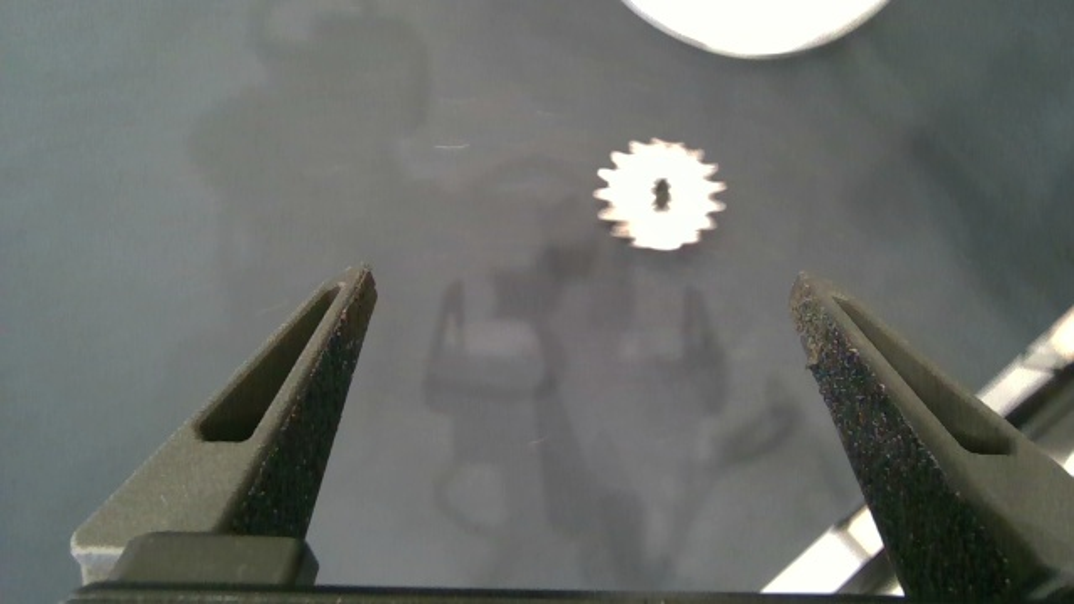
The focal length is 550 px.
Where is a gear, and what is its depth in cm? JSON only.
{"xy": [658, 193], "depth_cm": 21.8}
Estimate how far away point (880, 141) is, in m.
0.238
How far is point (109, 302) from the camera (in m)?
0.238
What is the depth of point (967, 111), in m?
0.238
